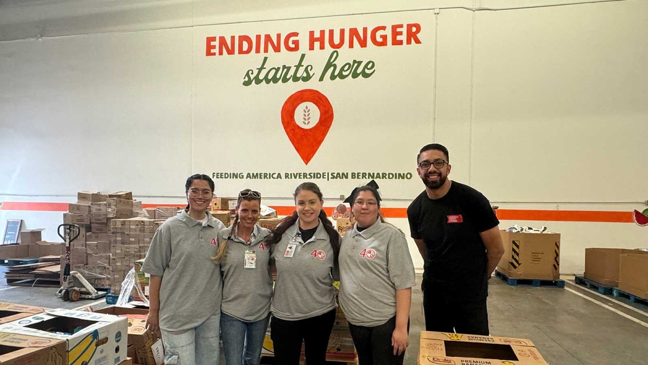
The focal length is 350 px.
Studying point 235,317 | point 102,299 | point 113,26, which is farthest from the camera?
point 113,26

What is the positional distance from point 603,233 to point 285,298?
680cm

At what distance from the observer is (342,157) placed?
700 centimetres

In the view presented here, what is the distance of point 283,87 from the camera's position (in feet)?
23.8

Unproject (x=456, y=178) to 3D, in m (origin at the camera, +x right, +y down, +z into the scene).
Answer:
(2.49, -0.08, 6.66)

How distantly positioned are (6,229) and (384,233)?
1002 cm

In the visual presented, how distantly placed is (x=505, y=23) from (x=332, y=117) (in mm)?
3624

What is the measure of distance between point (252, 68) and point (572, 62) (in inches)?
238

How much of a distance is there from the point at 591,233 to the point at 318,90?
5.65 meters

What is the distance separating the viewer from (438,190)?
2.07 metres

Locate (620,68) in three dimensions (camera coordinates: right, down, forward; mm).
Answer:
(5259, -2014, 6273)

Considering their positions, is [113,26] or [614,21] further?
[113,26]

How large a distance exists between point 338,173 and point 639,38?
5830 mm

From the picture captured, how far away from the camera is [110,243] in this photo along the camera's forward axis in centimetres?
534

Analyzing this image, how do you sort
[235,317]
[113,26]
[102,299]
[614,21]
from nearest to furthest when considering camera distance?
[235,317] < [102,299] < [614,21] < [113,26]

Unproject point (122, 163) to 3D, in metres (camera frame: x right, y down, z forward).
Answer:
(-4.51, -0.43, 7.90)

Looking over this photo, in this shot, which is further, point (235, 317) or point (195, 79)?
point (195, 79)

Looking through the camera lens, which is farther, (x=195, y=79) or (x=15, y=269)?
(x=195, y=79)

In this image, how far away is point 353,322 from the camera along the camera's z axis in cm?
178

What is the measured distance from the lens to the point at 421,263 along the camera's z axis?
22.1 ft

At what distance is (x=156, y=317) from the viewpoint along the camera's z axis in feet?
6.19

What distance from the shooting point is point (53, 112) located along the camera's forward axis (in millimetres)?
8211

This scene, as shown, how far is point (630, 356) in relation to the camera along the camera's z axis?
10.7ft
